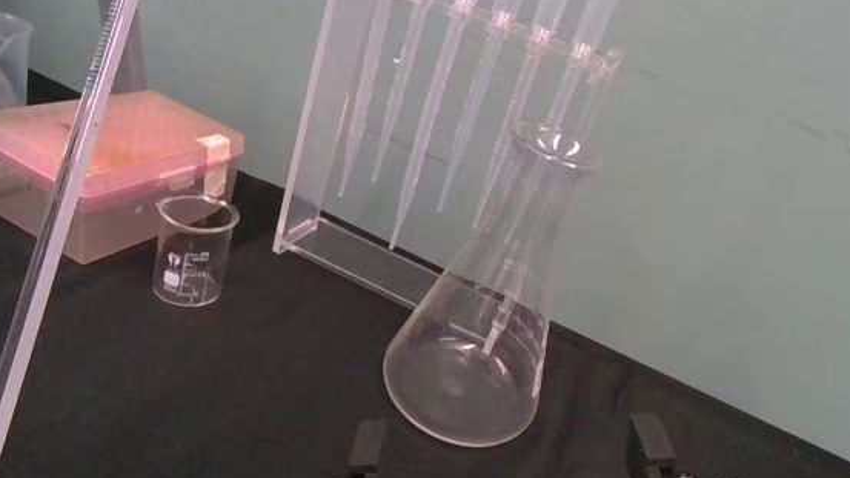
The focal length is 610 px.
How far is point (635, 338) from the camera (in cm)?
68.4
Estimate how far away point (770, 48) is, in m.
0.552
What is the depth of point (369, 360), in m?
0.332
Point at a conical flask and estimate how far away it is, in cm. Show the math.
Pixel: (461, 369)
Endpoints: (431, 434), (588, 158)
Size in pixels = √((588 - 431)² + (434 - 158)²) = 318 px
Real size ≈ 15.4 cm
Depth = focal length · real size / size in pixels = 610 · 15.4 / 318 = 29.5 cm
